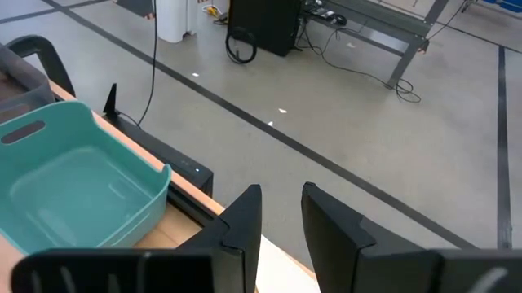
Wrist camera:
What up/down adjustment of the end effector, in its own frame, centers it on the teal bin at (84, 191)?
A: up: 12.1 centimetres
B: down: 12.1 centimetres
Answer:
B
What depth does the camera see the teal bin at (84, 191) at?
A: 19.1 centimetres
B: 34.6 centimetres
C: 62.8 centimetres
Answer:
B
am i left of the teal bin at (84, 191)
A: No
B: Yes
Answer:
A
